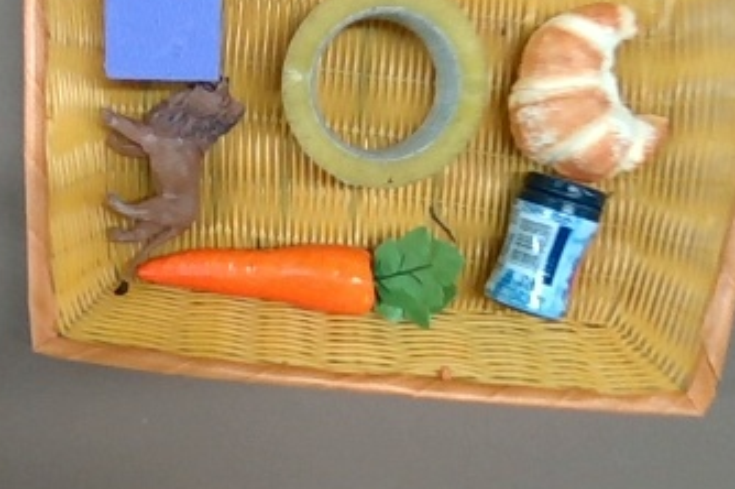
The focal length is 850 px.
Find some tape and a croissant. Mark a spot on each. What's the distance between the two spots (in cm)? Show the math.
Tape: at (406, 3), depth ~ 44.9 cm
Croissant: at (571, 120), depth ~ 46.4 cm
Difference in the image plane ~ 11.0 cm
Depth difference = 46.4 - 44.9 = 1.5 cm
Distance = sqrt(difference in the image plane**2 + depth difference**2) = sqrt(11.0**2 + 1.5**2) = 11.1 cm
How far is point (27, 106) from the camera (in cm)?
44.2
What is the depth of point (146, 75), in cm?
43.8
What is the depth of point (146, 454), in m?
0.55
